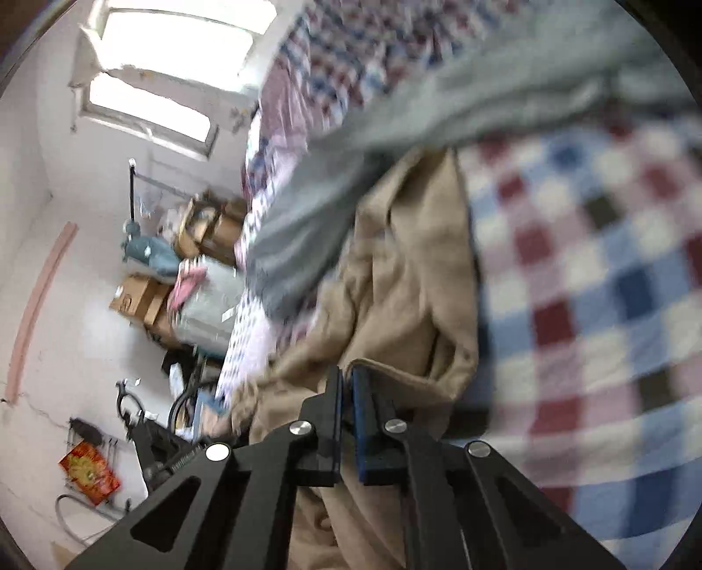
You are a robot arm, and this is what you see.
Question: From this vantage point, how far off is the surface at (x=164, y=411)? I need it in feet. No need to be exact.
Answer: 5 ft

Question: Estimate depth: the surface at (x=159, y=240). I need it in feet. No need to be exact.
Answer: 4 ft

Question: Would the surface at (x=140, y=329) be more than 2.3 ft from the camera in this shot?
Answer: Yes

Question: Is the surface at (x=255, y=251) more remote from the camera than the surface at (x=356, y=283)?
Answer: Yes

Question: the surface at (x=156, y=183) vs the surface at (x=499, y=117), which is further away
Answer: The surface at (x=156, y=183)

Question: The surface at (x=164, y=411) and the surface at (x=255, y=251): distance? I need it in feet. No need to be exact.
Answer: 6 ft

